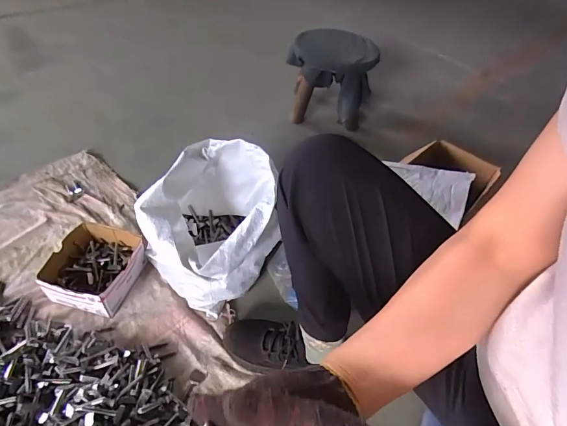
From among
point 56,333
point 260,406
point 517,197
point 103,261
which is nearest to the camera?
point 260,406

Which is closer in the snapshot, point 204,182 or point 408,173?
point 204,182

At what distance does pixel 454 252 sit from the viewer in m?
0.313

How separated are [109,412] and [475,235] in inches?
22.25

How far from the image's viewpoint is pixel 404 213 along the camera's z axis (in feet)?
1.550

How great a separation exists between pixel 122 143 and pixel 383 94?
0.978 metres

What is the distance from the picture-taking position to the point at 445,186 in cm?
73.9

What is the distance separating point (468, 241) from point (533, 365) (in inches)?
4.05

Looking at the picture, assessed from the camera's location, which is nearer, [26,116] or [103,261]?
[103,261]

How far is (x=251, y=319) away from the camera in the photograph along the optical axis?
688mm

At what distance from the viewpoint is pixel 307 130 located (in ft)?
3.968

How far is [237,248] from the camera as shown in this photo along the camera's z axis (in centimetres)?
56.3

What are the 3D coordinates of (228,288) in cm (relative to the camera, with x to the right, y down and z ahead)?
(-10.7, 14.6, 69.9)

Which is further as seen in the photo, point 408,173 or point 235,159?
point 408,173

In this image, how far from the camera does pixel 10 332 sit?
2.133 ft

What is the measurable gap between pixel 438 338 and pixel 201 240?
0.548 metres

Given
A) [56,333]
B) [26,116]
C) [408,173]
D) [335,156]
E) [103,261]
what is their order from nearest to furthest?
[335,156] < [56,333] < [103,261] < [408,173] < [26,116]

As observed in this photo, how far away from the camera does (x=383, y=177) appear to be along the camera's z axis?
453 mm

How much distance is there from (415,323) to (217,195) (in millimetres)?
497

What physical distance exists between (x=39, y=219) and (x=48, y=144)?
1.117m

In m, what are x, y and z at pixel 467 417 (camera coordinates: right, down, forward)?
(0.180, 0.200, 0.354)

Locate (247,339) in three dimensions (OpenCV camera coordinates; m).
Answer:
(-0.065, 0.229, 0.651)

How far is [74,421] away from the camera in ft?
1.739
